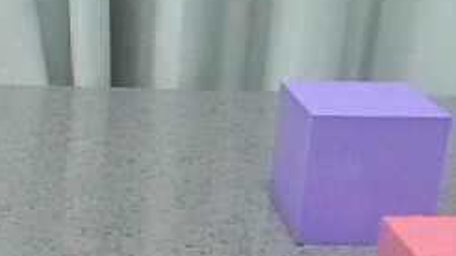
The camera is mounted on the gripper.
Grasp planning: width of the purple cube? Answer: 7.7 centimetres
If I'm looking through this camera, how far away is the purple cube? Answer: 38.7 centimetres
